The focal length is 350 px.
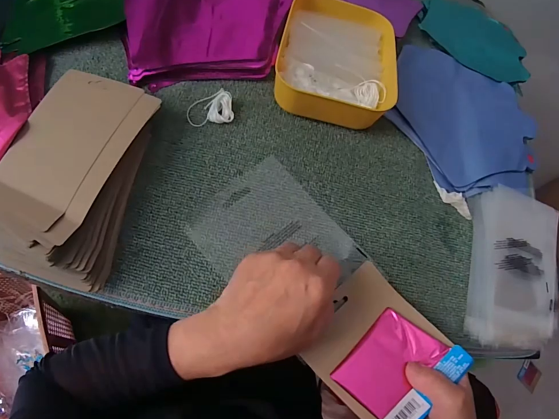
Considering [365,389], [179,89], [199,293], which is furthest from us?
[179,89]

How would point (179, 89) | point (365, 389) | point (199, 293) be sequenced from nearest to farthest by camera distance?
point (365, 389)
point (199, 293)
point (179, 89)

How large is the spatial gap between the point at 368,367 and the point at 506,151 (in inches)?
14.27

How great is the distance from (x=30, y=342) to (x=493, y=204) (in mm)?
1159

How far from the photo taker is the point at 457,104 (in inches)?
17.72

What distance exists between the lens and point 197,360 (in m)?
0.236

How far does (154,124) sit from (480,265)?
0.410 metres

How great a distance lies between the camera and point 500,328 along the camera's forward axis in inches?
13.33

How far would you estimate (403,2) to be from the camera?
1.728ft

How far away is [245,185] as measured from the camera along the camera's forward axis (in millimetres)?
362

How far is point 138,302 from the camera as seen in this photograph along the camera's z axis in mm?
303

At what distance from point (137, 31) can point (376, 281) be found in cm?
41.1

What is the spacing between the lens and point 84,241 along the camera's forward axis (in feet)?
0.920

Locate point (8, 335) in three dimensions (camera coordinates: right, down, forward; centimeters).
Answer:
(-85.8, 36.1, 80.4)

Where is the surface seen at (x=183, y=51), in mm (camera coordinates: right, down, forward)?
(-122, -196, 396)

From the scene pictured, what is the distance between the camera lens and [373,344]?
29.9cm

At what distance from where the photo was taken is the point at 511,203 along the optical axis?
0.393 meters

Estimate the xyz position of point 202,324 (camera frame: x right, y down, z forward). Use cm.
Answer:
(-5.9, 8.4, 24.9)

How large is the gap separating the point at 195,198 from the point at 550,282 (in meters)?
0.461

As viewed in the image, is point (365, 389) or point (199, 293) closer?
point (365, 389)

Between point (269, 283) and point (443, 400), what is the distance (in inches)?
7.34
